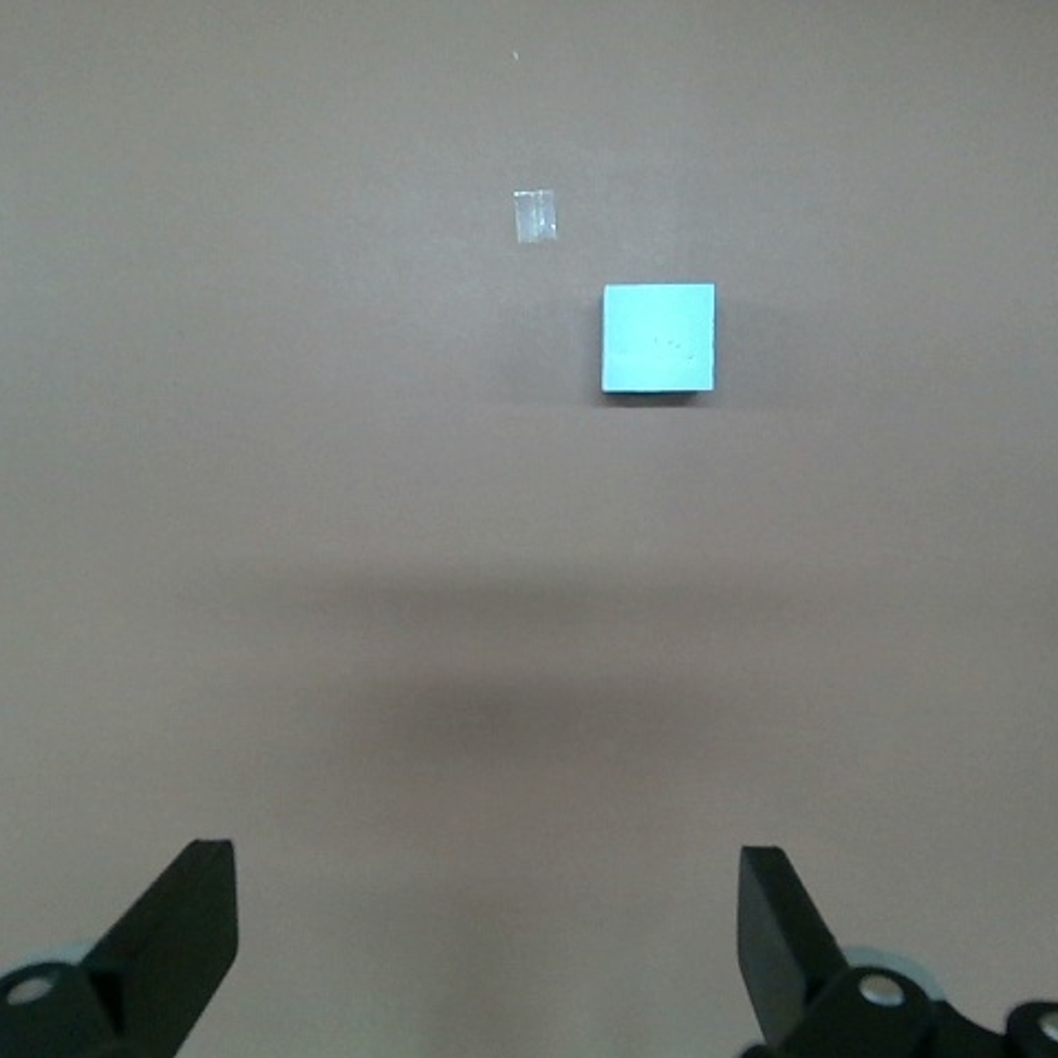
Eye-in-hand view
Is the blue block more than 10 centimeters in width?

no

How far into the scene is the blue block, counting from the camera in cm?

49.0 centimeters

